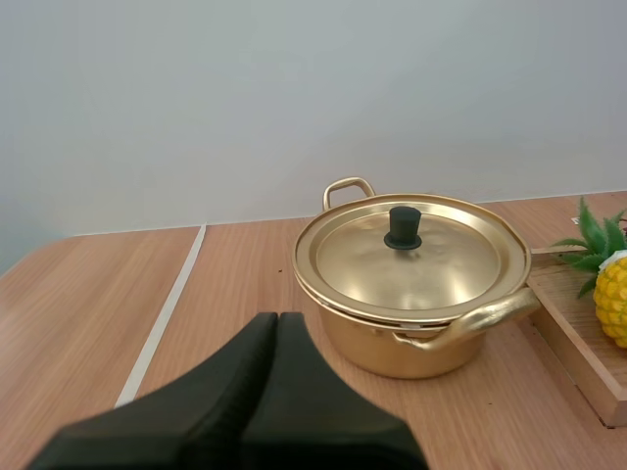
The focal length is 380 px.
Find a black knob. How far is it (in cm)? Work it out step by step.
Pixel: (402, 228)
Edge pixels: (402, 206), (402, 250)
Size in pixels = 250 - 206 = 44 px
Real size: about 3.2 cm
Depth = focal length * real size / size in pixels = 380 * 3.2 / 44 = 27.6 cm
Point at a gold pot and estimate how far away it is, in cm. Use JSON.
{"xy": [411, 284], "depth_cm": 24.3}
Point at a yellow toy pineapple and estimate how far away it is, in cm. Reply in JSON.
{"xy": [612, 288], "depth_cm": 25.3}
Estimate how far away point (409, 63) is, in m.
0.407
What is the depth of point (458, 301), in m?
0.226
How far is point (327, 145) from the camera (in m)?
0.452
